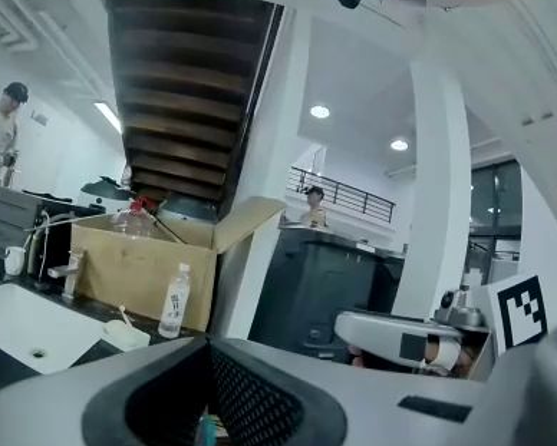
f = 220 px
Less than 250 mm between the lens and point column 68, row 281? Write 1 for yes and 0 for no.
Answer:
0
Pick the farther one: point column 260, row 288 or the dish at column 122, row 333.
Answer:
point column 260, row 288
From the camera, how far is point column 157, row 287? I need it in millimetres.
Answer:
600 mm
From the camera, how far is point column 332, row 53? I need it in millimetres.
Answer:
2238 mm
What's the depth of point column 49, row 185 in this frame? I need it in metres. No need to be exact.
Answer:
1.99 m
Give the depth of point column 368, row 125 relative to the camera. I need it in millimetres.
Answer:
3605 mm
